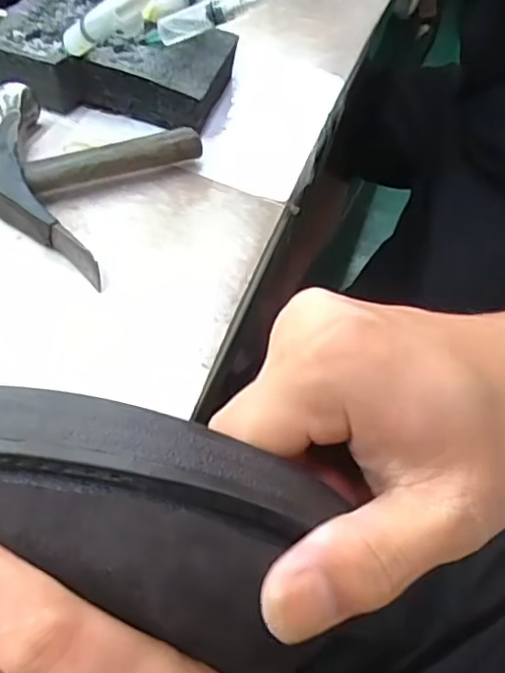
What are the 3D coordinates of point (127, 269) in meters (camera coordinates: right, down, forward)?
(-0.070, -0.037, 0.325)

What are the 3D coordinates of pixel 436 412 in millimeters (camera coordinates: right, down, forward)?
(50, 21, 160)

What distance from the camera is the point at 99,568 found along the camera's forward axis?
140 millimetres

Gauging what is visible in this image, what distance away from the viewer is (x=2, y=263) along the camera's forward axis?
0.337 meters

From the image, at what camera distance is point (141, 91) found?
1.300ft

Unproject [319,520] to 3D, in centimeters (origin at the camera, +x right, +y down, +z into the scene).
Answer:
(1.8, 5.0, 15.6)

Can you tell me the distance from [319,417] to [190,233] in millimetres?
215

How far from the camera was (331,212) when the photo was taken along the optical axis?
1.167 m

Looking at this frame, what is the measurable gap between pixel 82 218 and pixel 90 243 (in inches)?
0.85

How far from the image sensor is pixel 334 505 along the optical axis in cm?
16.2

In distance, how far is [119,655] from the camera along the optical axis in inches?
5.31

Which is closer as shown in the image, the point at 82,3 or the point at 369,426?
the point at 369,426

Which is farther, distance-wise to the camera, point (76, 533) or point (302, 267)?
point (302, 267)

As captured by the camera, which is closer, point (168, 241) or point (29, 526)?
point (29, 526)

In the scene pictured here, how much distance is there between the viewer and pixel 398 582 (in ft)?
0.474

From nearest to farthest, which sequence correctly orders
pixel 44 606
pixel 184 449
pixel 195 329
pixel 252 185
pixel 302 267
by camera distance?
1. pixel 44 606
2. pixel 184 449
3. pixel 195 329
4. pixel 252 185
5. pixel 302 267

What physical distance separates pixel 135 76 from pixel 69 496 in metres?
0.329

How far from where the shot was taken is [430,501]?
6.22 inches

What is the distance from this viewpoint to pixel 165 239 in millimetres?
343

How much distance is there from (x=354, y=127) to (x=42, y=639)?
93.6 cm

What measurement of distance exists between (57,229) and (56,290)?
34 mm

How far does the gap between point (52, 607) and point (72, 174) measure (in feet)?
0.914

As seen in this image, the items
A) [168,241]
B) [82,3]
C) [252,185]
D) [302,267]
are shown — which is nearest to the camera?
[168,241]
